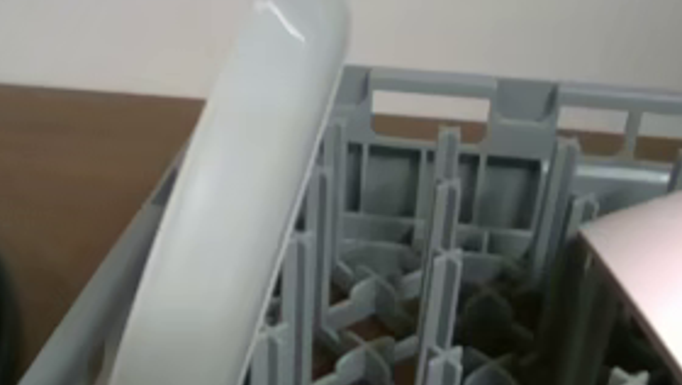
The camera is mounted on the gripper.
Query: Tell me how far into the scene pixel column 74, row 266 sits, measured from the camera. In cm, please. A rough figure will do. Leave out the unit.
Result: 43
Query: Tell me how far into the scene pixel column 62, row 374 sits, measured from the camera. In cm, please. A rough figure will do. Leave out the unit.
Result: 21
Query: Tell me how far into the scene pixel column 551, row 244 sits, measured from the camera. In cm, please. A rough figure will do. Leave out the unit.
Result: 43
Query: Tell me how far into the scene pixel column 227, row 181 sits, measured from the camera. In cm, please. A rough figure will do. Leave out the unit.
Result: 14
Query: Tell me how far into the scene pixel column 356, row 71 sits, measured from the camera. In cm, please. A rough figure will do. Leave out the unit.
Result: 43
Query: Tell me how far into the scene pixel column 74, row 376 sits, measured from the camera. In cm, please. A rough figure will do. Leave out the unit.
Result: 22
